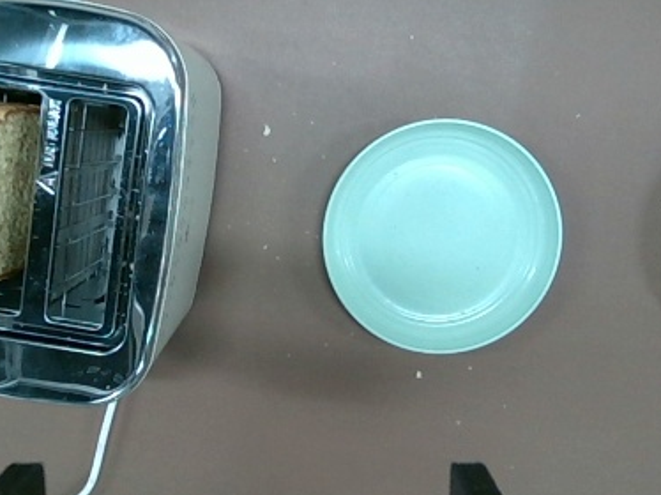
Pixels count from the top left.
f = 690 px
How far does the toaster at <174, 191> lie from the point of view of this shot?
about 40.9 centimetres
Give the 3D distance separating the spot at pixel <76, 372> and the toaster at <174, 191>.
about 12.9 centimetres
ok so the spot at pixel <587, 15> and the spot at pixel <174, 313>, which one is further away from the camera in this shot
the spot at pixel <587, 15>
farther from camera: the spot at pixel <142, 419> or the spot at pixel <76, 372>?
the spot at pixel <142, 419>
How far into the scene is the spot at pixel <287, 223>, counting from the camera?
about 59.4 centimetres
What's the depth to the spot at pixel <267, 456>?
about 63.3 centimetres
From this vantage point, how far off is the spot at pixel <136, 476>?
about 63.3 centimetres
